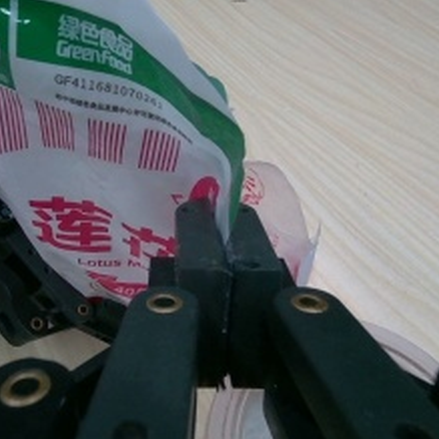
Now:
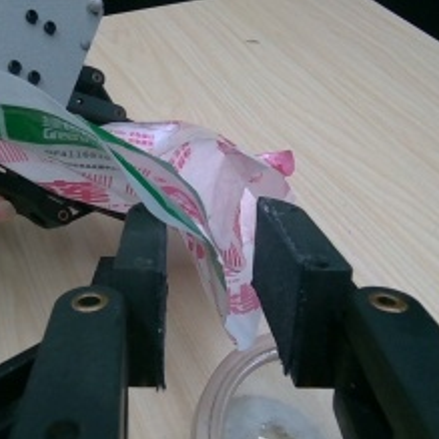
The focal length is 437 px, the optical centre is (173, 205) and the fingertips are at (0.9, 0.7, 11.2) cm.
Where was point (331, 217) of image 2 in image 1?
[343, 180]
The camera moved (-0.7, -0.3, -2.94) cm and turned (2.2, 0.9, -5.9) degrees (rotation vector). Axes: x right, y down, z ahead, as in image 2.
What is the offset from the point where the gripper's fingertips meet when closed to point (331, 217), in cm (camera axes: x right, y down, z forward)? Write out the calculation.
Same point in image 1: (343, 180)
Lens distortion: small
With the camera's turn undone = (343, 180) rotated by (-2.2, -0.9, 5.9) degrees = (336, 214)
Shift in x = 336 - 331 = 5 px, too small to triangulate
Depth by eye ≈ 32.8 cm
Right of the camera = (x - centre x) * depth / focal length = (331 - 173) * 32.8 / 437 = 11.9 cm
Down from the camera = (y - centre y) * depth / focal length = (217 - 205) * 32.8 / 437 = 0.9 cm
From the fingertips = (right, down, depth) - fingertips = (11.9, 0.9, 32.8) - (0.9, 0.7, 11.2) = (11.0, 0.2, 21.6) cm
Between the fingers? no
